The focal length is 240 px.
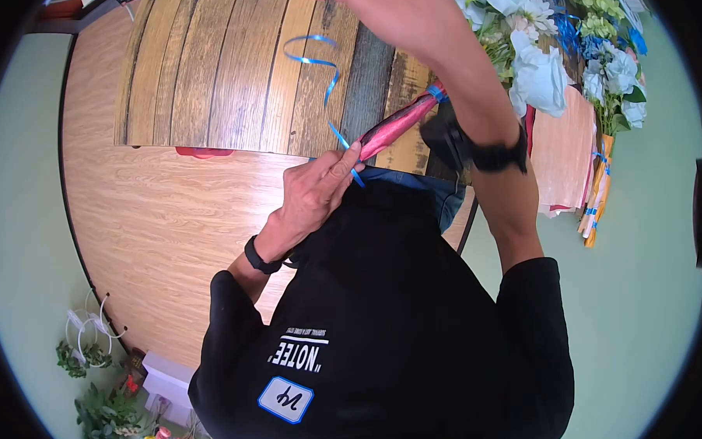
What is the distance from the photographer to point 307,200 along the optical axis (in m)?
0.264

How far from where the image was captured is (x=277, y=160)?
1026 millimetres

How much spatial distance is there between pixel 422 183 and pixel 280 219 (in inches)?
13.81

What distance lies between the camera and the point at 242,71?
26.5cm

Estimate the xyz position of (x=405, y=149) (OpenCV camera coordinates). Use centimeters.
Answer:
(7.8, -9.9, 32.7)

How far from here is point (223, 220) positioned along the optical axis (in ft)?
3.644

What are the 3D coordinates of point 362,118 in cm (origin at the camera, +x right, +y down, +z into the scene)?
(1.7, -13.7, 30.9)

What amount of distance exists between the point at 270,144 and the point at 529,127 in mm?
431

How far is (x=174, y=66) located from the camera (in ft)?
0.785

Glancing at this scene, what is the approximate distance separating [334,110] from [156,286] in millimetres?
1767

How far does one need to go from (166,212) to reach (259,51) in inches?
48.03

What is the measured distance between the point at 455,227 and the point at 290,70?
117.7 centimetres

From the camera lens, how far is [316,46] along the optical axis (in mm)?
263

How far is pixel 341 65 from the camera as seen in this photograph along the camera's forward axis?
27.8cm

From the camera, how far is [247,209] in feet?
3.592

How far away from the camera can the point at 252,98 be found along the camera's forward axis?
0.282 metres

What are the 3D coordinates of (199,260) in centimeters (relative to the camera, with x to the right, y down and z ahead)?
(-89.7, 24.7, 120.5)

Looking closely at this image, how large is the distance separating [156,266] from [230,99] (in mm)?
1500
